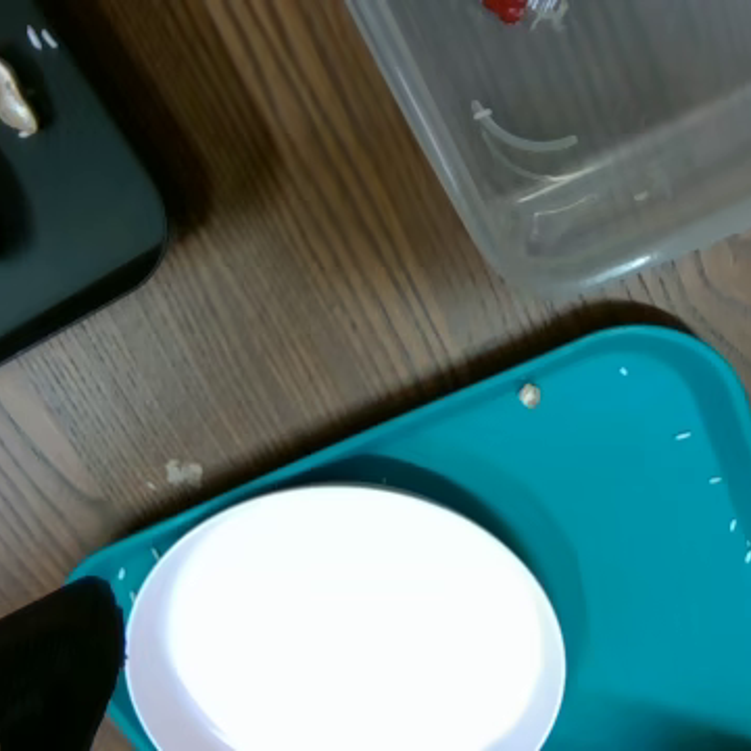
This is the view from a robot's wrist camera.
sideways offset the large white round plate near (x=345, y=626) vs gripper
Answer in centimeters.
It comes to 4.5 centimeters left.
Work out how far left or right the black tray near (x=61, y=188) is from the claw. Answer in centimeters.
13.7 centimeters left, roughly.
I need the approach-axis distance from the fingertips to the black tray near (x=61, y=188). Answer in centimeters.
Looks like 17.3 centimeters.
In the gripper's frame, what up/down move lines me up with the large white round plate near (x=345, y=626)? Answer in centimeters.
Shift 15.9 centimeters down.
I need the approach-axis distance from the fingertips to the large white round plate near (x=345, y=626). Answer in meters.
It's 0.149 meters.
